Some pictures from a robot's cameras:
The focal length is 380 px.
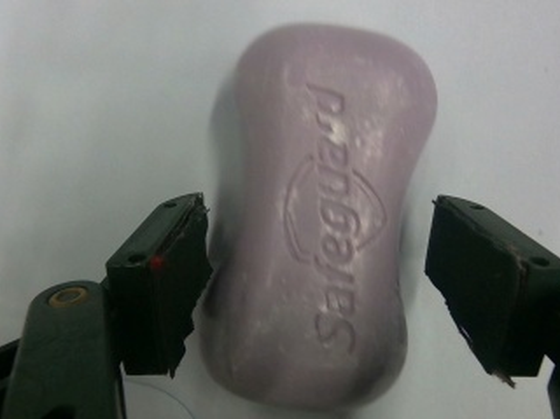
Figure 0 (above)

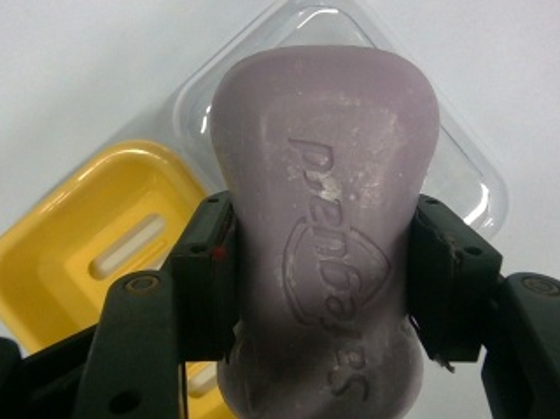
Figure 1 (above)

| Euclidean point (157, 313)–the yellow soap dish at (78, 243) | 12.7 cm. |
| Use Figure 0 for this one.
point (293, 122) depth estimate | 7.7 cm. |
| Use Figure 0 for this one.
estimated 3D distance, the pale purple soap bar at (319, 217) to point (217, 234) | 3.6 cm. |
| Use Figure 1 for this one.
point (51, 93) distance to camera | 17.6 cm. |
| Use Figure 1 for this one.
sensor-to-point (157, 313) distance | 6.1 cm. |
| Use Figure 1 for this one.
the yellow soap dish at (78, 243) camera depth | 16.8 cm. |
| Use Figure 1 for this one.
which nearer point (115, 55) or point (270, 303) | Point (270, 303). |
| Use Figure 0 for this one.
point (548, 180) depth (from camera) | 11.8 cm. |
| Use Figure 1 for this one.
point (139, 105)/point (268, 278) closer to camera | Point (268, 278). |
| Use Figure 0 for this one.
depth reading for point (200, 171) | 11.5 cm. |
